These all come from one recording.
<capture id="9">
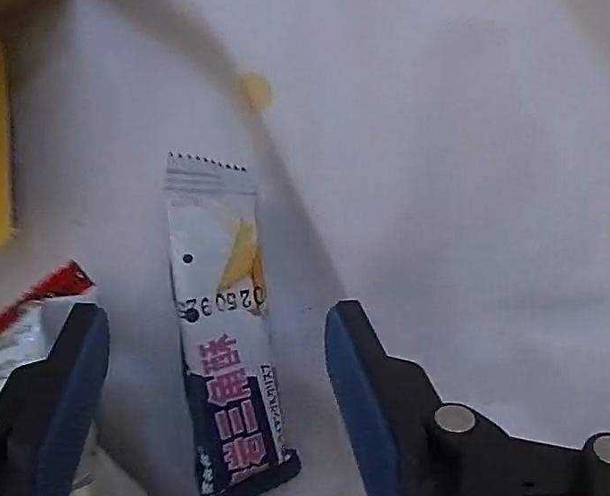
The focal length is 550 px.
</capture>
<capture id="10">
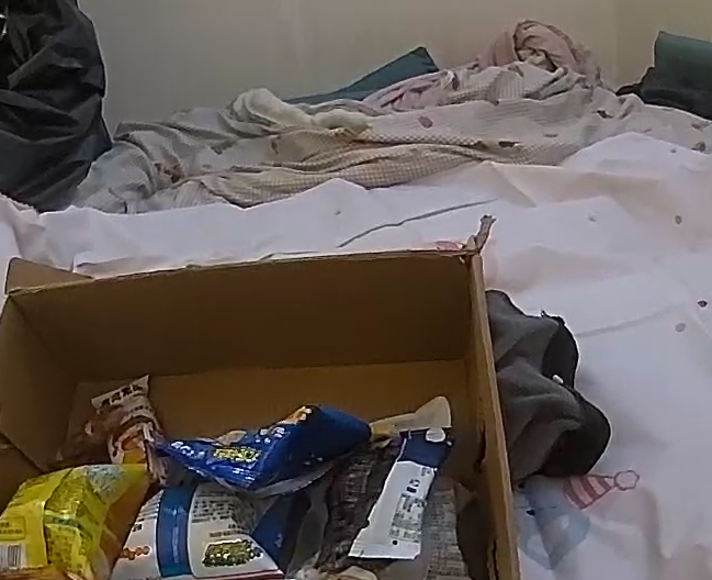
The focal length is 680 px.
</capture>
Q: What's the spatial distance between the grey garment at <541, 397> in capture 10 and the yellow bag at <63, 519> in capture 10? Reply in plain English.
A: About 28.4 cm apart.
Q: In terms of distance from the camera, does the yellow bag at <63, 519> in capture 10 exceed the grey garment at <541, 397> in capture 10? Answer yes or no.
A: No
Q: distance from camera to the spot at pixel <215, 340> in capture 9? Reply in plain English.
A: That's 12.4 cm.
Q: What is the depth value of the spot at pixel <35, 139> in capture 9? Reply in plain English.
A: It's about 15.3 cm away.
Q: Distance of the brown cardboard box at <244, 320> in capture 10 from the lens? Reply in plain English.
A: 40.2 cm.
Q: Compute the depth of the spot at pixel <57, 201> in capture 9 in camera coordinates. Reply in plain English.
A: Estimated at 15.3 cm.
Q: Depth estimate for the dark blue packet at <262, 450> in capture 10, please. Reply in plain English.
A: 29.6 cm.
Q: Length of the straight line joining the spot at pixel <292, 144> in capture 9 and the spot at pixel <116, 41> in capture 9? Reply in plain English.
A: Approximately 6.4 cm.
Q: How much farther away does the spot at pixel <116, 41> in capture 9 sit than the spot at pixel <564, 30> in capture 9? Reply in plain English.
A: The spot at pixel <116, 41> in capture 9 is 2.0 cm farther back.
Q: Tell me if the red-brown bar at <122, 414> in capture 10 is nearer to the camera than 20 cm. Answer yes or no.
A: No
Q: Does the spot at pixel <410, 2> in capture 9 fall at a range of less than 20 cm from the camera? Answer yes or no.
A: Yes
